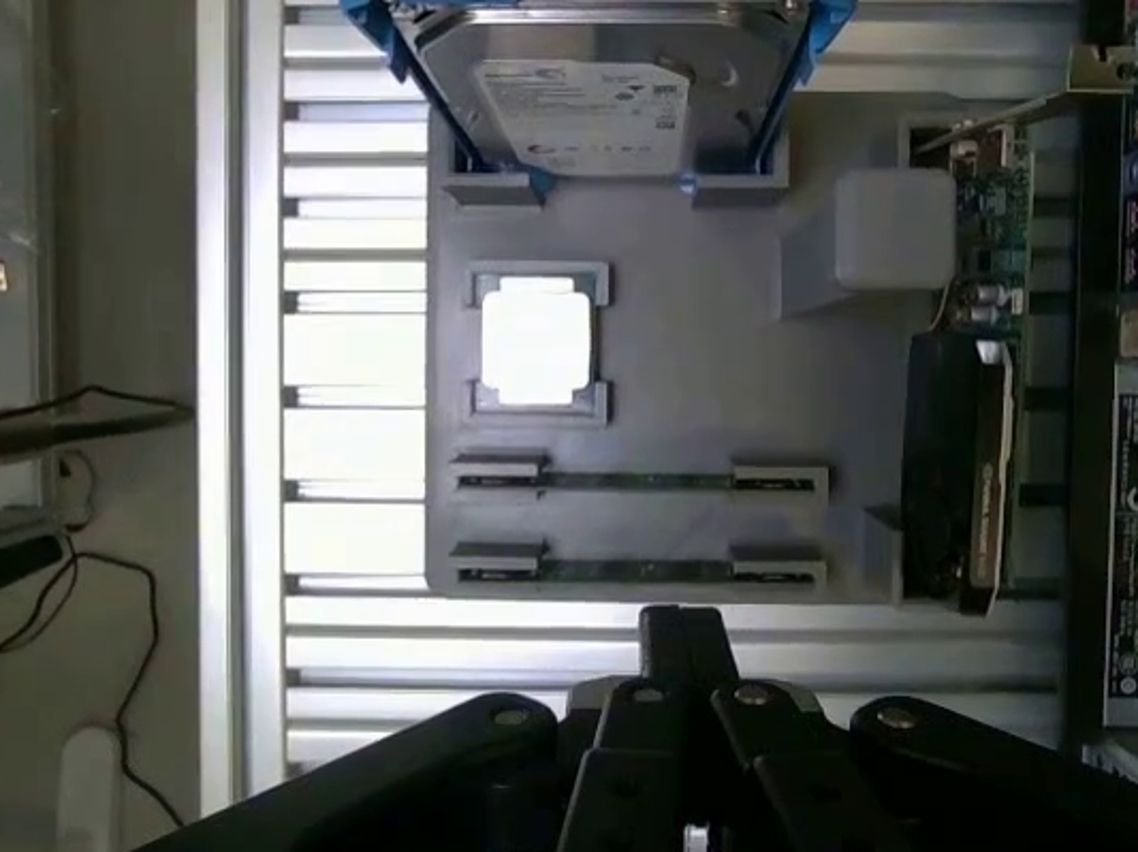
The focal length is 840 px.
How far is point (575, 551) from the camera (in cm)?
34.3
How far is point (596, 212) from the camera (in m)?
0.340
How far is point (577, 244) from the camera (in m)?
0.340
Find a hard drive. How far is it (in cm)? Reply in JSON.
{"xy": [583, 56], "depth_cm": 21.6}
